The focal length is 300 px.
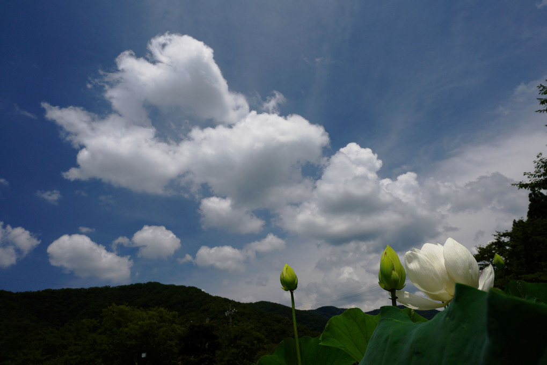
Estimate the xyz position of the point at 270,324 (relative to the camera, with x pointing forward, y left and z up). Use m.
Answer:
(33.41, 0.35, -15.62)

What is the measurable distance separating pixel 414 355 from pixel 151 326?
92.6ft

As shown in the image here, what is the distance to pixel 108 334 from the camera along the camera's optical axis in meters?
24.6

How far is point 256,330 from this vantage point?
28172mm

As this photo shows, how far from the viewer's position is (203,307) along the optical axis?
1597 inches

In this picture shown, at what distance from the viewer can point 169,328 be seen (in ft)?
83.5

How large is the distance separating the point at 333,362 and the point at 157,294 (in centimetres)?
5247

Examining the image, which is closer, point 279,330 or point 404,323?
point 404,323

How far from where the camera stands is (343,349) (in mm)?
1104

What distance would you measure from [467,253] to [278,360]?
112 cm

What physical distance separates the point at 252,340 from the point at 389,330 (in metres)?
26.1

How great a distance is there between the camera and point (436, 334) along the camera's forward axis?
0.35 m

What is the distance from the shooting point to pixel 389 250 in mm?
1000

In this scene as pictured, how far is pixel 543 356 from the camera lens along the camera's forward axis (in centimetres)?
23

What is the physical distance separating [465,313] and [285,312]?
63309 millimetres

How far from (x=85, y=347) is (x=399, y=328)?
93.3 feet

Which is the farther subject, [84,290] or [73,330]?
[84,290]

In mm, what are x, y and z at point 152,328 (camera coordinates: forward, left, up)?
(24328, 9718, -11675)

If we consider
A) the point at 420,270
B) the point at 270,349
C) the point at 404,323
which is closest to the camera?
the point at 404,323

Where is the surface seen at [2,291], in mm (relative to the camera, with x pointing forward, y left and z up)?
(37656, 33547, -13479)

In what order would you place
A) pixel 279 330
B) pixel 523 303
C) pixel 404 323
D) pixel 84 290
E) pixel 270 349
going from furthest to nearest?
1. pixel 84 290
2. pixel 279 330
3. pixel 270 349
4. pixel 404 323
5. pixel 523 303

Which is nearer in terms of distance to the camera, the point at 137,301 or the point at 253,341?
the point at 253,341

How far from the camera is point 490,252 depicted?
651 inches
